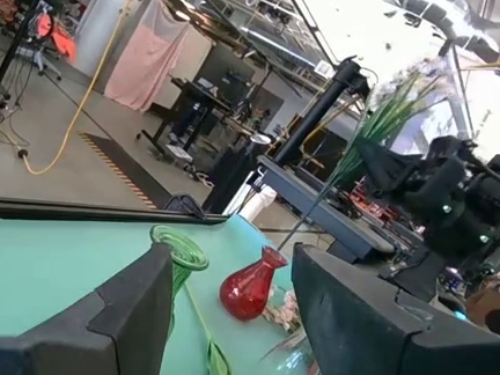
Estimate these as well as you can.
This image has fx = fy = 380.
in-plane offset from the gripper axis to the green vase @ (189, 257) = left by 0.02m; down by 0.08m
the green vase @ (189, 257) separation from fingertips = 0.17m
